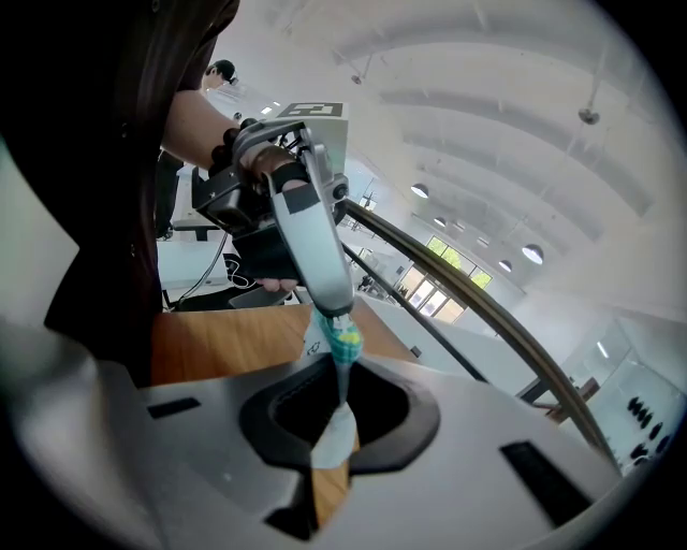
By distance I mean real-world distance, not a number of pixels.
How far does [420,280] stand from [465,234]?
2888mm

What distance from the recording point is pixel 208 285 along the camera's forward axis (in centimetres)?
60.5

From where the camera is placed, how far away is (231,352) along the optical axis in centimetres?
22.4

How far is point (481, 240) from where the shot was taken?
4668 millimetres

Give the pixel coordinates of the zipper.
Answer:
(344, 342)

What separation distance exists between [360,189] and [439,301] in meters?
5.830

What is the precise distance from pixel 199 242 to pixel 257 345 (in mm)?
751

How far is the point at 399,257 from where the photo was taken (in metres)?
7.551

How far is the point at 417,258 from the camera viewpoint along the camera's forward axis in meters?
0.607

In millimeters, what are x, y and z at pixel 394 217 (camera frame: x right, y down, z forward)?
(2119, -2212, 6376)

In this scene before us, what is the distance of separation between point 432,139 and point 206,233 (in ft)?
16.400

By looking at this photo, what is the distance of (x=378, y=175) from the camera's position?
529.9cm

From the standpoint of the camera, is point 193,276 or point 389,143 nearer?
point 193,276

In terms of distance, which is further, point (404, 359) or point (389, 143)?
point (389, 143)

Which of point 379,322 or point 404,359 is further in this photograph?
point 379,322

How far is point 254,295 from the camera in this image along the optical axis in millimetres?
471

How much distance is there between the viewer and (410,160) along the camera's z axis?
15.027 feet

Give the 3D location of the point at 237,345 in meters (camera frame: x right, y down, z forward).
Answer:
(-0.188, 0.133, 0.241)
